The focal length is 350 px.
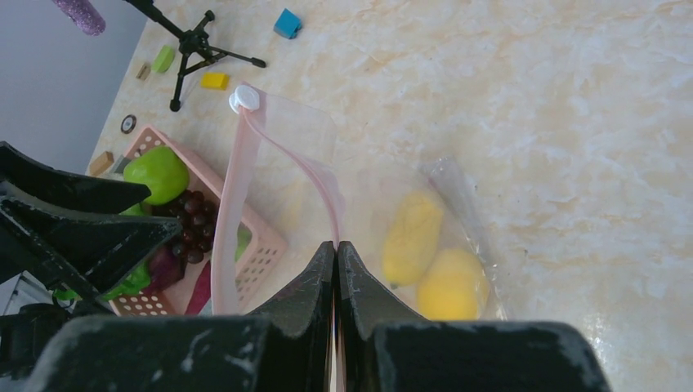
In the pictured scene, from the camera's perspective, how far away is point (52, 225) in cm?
23.4

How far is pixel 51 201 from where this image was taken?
0.311 metres

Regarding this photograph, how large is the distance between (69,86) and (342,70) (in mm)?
580

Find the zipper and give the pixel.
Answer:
(233, 203)

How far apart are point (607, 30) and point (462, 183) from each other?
0.222 m

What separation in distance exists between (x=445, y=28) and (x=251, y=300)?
1.430ft

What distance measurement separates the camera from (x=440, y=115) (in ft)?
1.398

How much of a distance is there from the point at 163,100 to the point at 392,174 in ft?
1.566

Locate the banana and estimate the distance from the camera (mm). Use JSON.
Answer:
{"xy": [411, 237], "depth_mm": 336}

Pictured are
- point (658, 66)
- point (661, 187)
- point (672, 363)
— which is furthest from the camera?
point (658, 66)

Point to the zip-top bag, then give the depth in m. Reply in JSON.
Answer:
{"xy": [368, 180], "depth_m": 0.444}

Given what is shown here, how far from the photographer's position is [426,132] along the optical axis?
428 millimetres

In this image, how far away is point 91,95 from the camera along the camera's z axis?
28.80 inches

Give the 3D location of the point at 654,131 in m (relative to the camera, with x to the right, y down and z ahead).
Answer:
(0.296, -0.065, 0.336)

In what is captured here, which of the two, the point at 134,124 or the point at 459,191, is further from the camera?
the point at 134,124

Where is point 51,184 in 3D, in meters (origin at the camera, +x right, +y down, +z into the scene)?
(-0.260, -0.012, 0.307)

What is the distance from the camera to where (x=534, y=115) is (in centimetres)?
38.3

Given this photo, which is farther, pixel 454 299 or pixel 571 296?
pixel 571 296

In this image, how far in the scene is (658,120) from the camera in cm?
33.7

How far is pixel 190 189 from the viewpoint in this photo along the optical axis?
539mm
